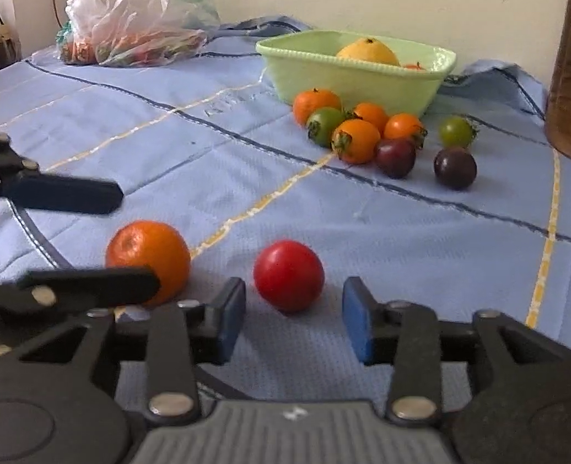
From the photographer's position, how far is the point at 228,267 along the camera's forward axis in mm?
192

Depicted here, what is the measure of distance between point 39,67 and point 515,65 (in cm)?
64.8

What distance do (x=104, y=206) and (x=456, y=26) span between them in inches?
16.55

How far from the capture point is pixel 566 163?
0.28 m

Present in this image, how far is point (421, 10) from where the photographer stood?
1.344 ft

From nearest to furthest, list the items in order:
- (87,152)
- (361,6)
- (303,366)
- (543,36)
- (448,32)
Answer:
(303,366)
(87,152)
(543,36)
(448,32)
(361,6)

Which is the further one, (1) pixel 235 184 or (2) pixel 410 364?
(1) pixel 235 184

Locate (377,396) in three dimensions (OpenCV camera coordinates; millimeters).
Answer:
(33, 60, 138)

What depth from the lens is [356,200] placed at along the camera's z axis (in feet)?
0.77

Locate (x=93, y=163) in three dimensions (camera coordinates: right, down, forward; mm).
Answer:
(-141, -48, 275)

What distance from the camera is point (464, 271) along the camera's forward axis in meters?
0.18

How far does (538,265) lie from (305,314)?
0.408 feet

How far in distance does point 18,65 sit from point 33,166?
545 millimetres

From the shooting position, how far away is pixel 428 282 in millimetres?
181

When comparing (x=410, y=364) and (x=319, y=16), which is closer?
(x=410, y=364)

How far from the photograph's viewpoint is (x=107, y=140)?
0.30 metres

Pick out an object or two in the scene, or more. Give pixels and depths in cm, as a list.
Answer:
- red tomato [289, 275]: 14.8 cm
- orange tangerine [148, 259]: 16.1 cm
- yellow citrus fruit [368, 50]: 31.9 cm

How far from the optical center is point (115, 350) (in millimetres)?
86
